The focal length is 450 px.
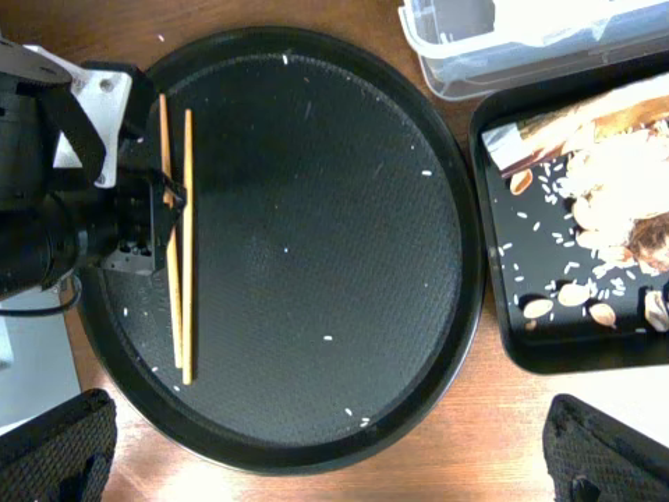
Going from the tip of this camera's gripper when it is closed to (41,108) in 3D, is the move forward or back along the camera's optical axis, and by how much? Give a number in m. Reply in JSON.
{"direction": "forward", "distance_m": 0.088}

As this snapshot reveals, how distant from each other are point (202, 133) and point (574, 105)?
28.3 centimetres

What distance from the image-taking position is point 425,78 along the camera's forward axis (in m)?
0.324

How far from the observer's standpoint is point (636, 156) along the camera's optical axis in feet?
0.976

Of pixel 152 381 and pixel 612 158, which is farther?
pixel 152 381

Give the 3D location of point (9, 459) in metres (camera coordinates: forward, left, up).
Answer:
(0.064, 0.047, -0.030)

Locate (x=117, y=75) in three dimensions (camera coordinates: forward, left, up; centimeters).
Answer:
(27.1, 13.2, 10.6)

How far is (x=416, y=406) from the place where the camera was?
0.349 meters

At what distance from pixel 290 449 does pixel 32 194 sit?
0.950ft

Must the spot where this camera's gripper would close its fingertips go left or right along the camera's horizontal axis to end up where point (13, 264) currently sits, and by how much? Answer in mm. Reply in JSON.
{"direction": "left", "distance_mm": 152}

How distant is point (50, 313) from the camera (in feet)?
1.124

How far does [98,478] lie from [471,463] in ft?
1.085

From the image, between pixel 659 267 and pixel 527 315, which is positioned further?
pixel 527 315

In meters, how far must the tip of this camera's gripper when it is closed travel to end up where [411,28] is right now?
0.212

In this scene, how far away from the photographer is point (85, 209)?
25.5 cm

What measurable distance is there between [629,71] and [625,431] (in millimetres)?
279

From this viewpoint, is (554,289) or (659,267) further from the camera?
(554,289)

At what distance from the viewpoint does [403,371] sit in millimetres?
358

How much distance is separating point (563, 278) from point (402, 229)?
0.390 feet

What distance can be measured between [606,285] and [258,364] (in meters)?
0.276

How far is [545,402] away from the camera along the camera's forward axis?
33.5cm

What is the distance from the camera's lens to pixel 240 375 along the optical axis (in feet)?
1.302

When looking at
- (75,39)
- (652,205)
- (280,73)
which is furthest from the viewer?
(75,39)

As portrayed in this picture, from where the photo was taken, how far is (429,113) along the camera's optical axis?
0.319 m

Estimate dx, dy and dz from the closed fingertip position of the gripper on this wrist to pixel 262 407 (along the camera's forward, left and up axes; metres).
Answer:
(0.299, 0.061, -0.102)

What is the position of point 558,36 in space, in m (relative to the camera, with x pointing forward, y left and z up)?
(0.278, -0.137, 0.131)

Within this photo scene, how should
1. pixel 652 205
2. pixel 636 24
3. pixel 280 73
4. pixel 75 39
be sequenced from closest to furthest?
1. pixel 636 24
2. pixel 652 205
3. pixel 280 73
4. pixel 75 39
